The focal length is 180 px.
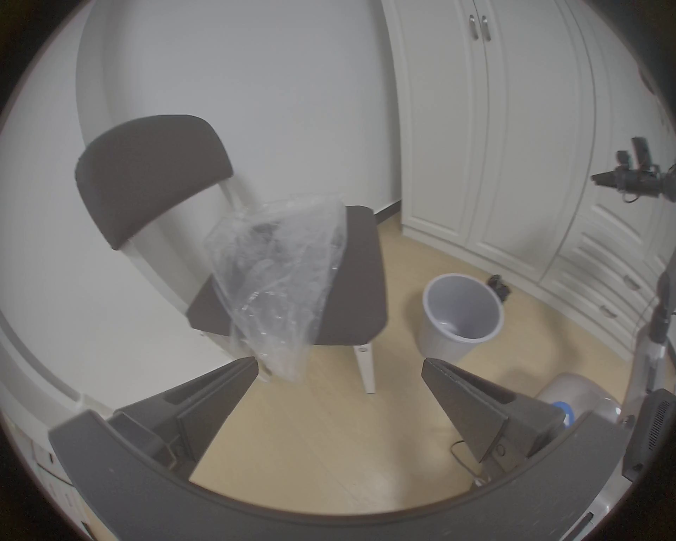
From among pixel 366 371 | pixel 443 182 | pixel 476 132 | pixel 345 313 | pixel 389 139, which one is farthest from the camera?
pixel 389 139

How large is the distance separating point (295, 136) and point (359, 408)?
1.015 m

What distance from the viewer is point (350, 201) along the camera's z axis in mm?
983

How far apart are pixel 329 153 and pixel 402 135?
364mm

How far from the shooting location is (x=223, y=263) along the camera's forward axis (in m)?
0.246

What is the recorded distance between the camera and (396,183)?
1187 millimetres

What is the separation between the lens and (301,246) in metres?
0.286

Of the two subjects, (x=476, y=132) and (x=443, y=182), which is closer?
(x=476, y=132)

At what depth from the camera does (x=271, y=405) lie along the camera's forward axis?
515mm

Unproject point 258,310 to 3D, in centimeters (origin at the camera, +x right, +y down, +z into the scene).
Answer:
(-9.0, 4.4, 19.3)

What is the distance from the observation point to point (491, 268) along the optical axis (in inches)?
29.19

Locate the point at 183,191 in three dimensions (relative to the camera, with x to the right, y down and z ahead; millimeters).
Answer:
(-320, -165, 286)

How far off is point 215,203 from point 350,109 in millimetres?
759

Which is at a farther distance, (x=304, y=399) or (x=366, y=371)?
(x=304, y=399)

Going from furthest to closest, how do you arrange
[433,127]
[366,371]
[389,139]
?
[389,139], [433,127], [366,371]

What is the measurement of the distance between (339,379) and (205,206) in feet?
2.497

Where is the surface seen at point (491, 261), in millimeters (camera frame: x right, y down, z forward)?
(745, -50, 720)

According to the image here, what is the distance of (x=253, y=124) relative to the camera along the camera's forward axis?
1.658 feet

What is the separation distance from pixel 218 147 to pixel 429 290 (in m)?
0.707

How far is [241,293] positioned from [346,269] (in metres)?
0.163

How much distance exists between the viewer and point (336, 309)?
0.797 feet

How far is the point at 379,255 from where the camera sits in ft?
1.033
